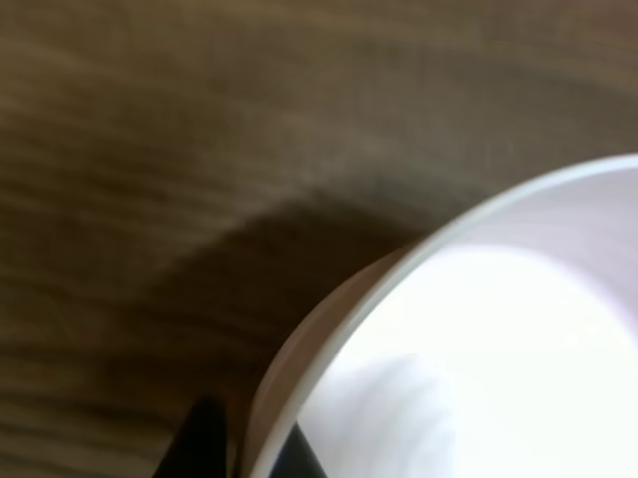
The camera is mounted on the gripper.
farther target (the point at (406, 13), the point at (559, 342)): the point at (406, 13)
the point at (198, 155) distance to camera: 5.1 inches
distance camera to the point at (581, 367): 4.6 inches
the point at (341, 413) depth value: 4.4 inches
estimated depth of the point at (522, 462): 4.7 inches
the point at (247, 219) range from camera: 5.1 inches
distance the point at (559, 342) to the point at (406, 13): 3.4 inches
